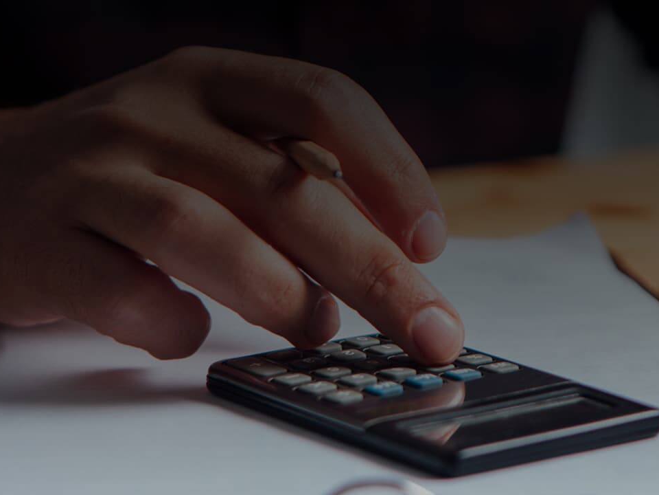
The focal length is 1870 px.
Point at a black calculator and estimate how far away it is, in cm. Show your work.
Position in the image: (432, 406)
Opposite edges: (209, 379), (658, 428)
Apparent size = √((658 − 209)² + (428 − 379)²) = 452 px
Real size ≈ 11.0 cm
Depth = focal length × real size ÷ apparent size = 1870 × 11.0 ÷ 452 = 45.5 cm
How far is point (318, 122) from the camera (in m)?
0.517
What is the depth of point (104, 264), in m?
0.518
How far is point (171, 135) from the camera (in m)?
0.523
